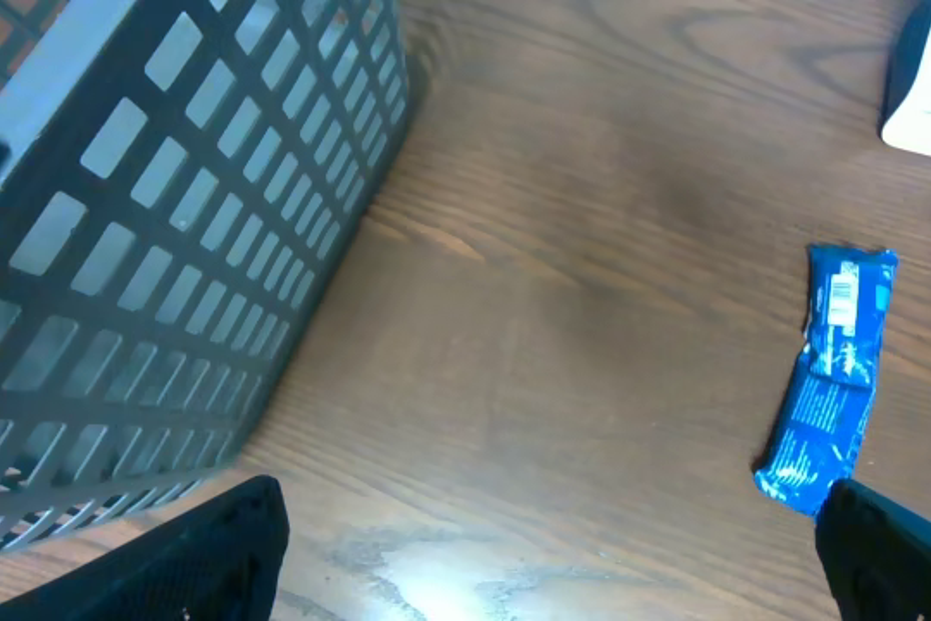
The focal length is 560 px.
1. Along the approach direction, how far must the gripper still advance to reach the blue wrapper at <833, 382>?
~9.7 in
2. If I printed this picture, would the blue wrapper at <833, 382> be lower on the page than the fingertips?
no
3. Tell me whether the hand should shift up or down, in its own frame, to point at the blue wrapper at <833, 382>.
down
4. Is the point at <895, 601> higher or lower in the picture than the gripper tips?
lower
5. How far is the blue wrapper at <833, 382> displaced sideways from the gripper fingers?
7.6 in right
